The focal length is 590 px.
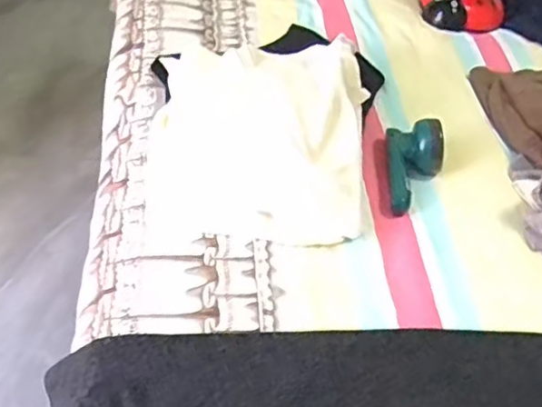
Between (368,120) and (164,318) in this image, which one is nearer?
(164,318)

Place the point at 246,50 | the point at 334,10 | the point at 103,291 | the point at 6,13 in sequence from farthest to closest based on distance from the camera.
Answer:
1. the point at 6,13
2. the point at 334,10
3. the point at 246,50
4. the point at 103,291

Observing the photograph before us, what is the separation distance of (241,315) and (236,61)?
35.5cm

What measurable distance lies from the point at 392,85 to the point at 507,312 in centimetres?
40.3

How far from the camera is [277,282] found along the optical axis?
66.0cm

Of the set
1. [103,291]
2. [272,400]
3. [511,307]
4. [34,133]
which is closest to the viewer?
[272,400]

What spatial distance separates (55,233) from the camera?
46.72 inches

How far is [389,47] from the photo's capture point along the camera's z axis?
1008 millimetres

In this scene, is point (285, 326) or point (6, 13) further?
point (6, 13)

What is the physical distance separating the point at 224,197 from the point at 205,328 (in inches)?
6.62

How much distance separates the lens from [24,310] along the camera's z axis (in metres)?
1.077

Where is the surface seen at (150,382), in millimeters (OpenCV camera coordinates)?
(-116, 172, 569)

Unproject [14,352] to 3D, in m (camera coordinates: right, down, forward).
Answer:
(-0.446, 0.259, 1.025)

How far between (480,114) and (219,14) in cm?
45.4

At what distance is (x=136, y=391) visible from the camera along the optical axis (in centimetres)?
56.1

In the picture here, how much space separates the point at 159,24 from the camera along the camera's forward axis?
37.25 inches

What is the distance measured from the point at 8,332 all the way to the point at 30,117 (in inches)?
24.81

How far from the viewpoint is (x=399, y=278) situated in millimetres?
699

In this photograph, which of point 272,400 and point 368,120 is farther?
point 368,120

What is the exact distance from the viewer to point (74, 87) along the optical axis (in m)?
1.483

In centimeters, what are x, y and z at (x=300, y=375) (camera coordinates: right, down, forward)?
(3.0, 17.1, 59.2)

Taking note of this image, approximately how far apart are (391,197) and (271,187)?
17.1 cm

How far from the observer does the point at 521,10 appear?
1208 mm
